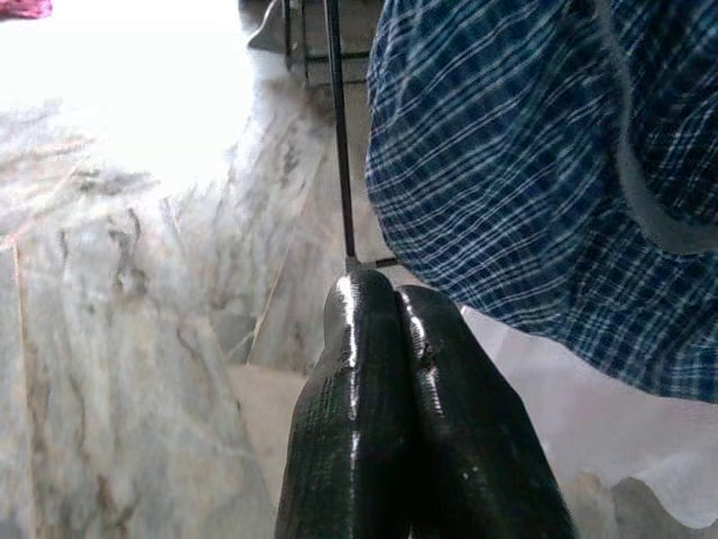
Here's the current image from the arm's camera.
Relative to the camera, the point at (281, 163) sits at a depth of 43.2 inches.
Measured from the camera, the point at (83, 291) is 34.1 inches away.
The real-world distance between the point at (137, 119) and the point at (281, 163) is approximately 16.2 inches.
